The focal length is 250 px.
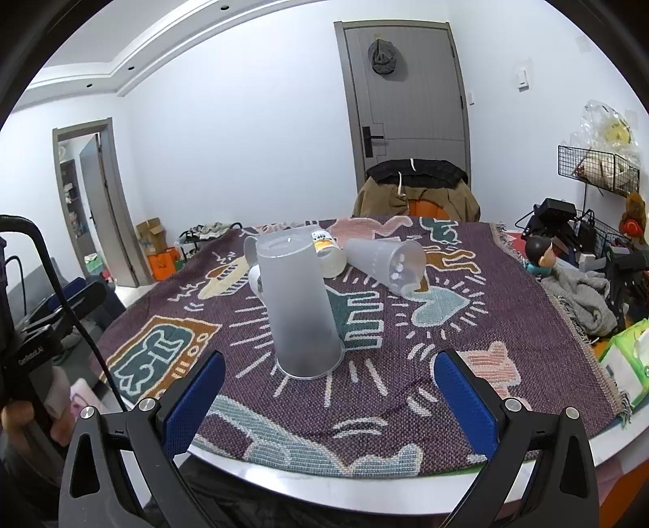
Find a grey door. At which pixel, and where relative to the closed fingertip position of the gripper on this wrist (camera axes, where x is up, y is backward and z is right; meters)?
(406, 94), offset (1.349, -1.222, 0.550)

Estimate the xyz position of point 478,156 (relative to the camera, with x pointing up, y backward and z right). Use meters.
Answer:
(0.839, -1.328, 1.025)

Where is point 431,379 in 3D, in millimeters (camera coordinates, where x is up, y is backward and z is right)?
(-102, -226, 105)

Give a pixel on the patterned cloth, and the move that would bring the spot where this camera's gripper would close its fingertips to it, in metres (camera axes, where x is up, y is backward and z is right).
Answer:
(406,366), offset (-0.058, -0.125, 0.084)

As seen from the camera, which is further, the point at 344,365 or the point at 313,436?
the point at 344,365

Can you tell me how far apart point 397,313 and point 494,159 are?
4.568 feet

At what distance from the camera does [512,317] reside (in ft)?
0.917

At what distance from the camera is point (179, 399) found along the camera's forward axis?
6.9 centimetres

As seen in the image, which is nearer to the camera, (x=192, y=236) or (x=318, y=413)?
(x=318, y=413)

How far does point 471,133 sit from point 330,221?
152.8cm

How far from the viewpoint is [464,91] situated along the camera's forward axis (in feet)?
4.022

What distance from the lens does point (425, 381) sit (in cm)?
22.6

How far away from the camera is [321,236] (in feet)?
1.599

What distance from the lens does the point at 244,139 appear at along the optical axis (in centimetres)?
171.3

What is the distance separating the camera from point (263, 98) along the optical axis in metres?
1.521

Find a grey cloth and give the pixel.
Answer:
(584, 297)

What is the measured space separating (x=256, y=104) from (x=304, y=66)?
1.592 feet

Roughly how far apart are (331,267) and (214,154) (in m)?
1.971

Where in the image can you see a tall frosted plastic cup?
(298, 313)

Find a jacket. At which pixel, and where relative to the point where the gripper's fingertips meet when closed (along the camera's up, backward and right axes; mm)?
[418, 191], offset (455, -957, 427)

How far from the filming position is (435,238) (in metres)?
0.567

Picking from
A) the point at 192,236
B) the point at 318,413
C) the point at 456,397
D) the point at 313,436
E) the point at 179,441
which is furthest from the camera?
the point at 192,236
